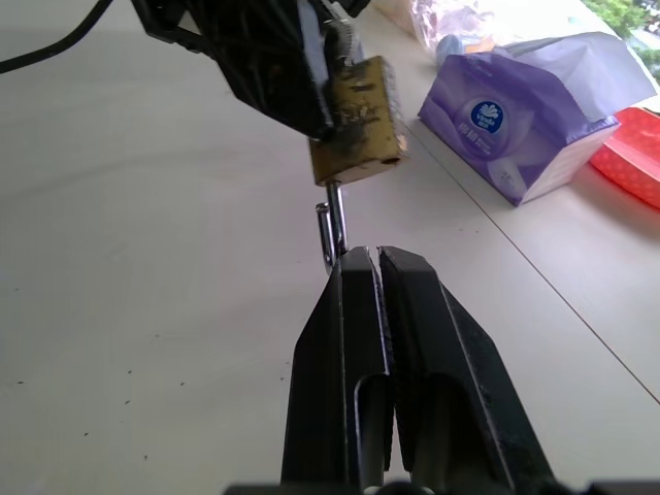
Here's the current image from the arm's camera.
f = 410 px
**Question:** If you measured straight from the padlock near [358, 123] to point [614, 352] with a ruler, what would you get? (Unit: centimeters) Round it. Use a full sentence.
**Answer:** Going straight from the padlock near [358, 123] to point [614, 352] covers 25cm.

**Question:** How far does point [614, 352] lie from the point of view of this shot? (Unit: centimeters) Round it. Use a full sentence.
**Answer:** The estimated depth of point [614, 352] from the camera is 26cm.

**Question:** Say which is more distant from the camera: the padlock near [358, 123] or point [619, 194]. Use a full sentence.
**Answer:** Between point [619, 194] and the padlock near [358, 123], the one that lies farther from the camera is point [619, 194].

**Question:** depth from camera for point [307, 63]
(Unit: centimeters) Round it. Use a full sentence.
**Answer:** In this image, the depth of point [307, 63] is roughly 10cm.

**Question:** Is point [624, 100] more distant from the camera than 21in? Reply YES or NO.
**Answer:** NO

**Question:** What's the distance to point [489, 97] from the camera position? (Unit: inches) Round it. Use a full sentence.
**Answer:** Along the camera's viewing axis, point [489, 97] is 12in out.

